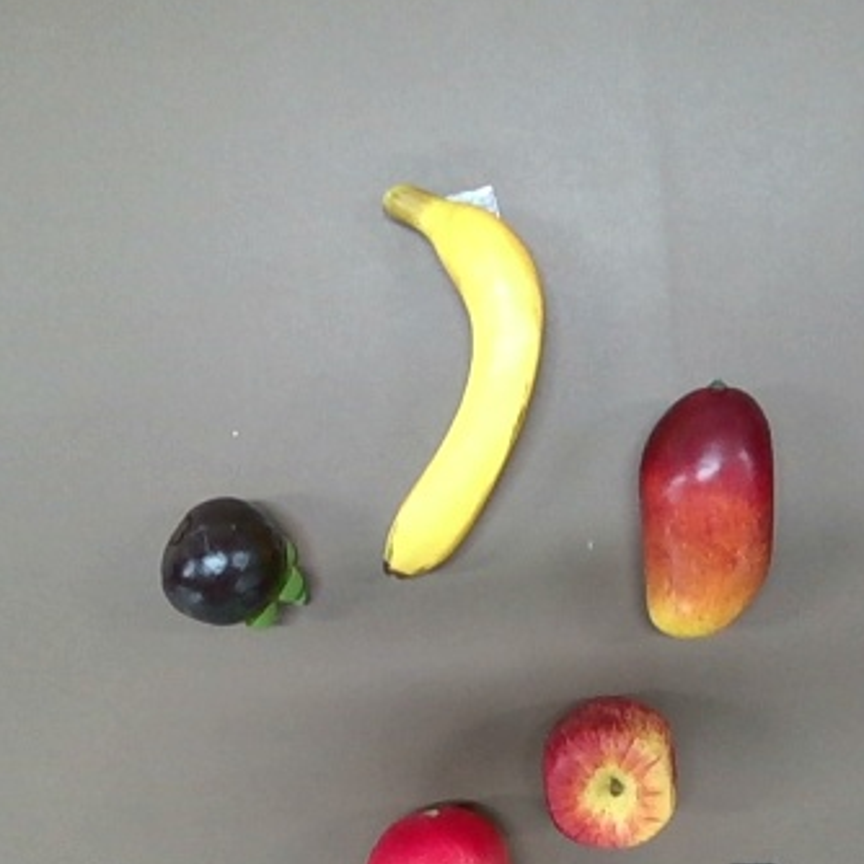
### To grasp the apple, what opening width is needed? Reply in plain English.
I'd put it at 6.1 cm.

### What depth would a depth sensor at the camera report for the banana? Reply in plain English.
47.6 cm or so.

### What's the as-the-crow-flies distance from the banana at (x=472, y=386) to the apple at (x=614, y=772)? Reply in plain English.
Around 19.3 cm, point to point.

